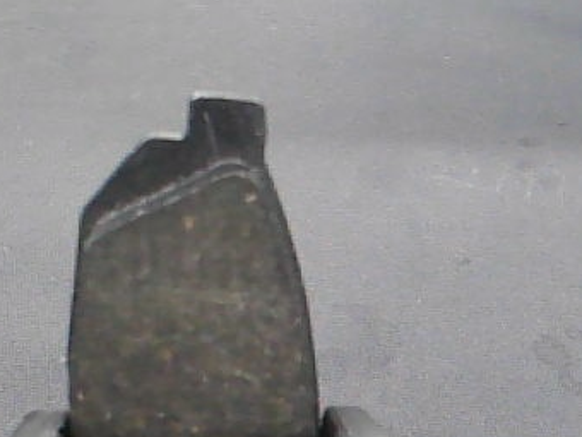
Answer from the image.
What is the depth value of the spot at pixel [182, 227]? A rough figure will do.
About 4 inches.
the depth at the spot at pixel [106, 290]? A rough figure will do.
Its depth is about 4 inches.
Depth estimate for the belt seen at [504, 220], please. A rough figure will do.
Somewhere near 23 inches.
